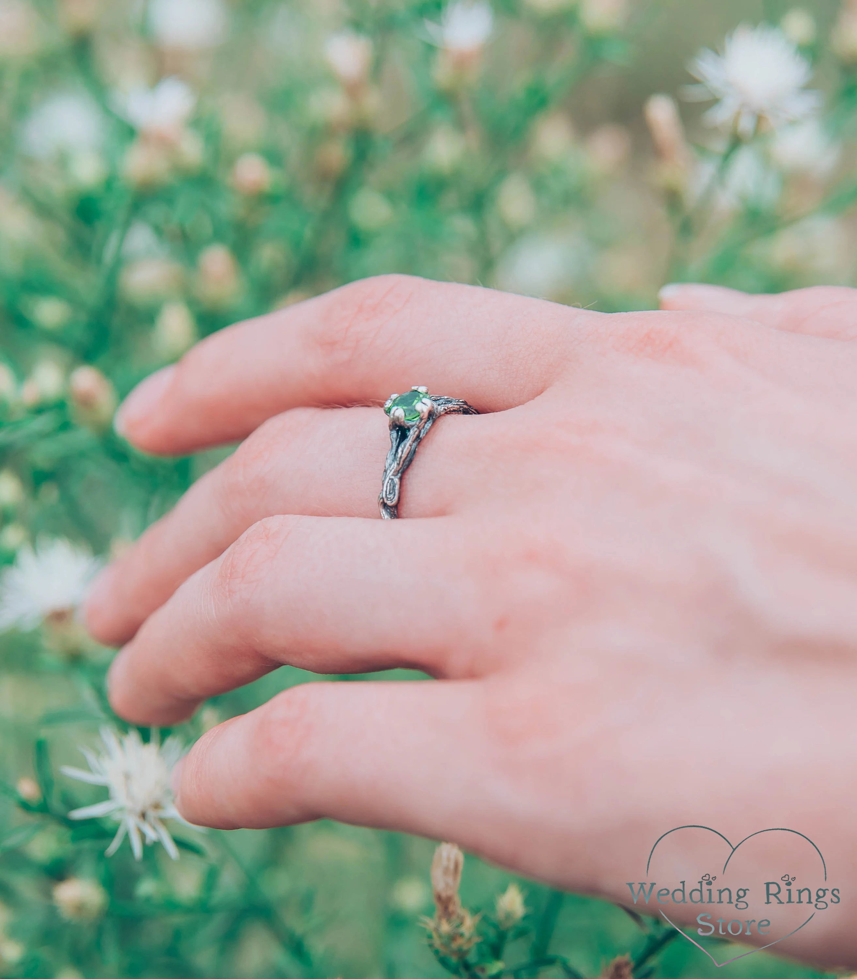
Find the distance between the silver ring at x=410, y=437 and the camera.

Around 15.1 cm.

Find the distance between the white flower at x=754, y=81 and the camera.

Around 21.3 cm.

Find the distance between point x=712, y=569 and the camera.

Around 13.4 cm.

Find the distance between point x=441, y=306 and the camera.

Around 16.6 cm.

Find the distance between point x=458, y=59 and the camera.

Around 22.2 cm.

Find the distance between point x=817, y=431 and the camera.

Around 14.4 cm.

